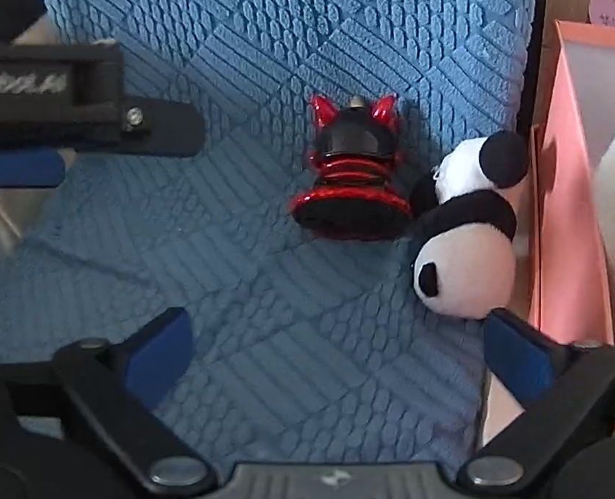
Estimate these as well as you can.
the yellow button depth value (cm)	not in the image
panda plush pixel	(464, 259)
